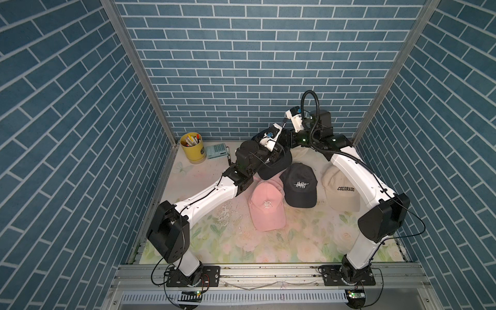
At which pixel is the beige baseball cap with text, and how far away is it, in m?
(338, 192), 0.954 m
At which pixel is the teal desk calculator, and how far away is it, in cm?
(213, 151), 114.9 cm
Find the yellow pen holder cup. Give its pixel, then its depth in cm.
(193, 147), 101.0 cm
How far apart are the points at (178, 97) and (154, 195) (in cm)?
54.6
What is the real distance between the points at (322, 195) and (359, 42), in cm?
72.8
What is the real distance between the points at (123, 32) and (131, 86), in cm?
21.0
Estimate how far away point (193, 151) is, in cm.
104.4
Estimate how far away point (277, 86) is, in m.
0.98
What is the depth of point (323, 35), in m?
0.80
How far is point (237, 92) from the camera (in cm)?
100.1
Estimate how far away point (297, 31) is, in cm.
78.9
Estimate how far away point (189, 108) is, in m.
1.08
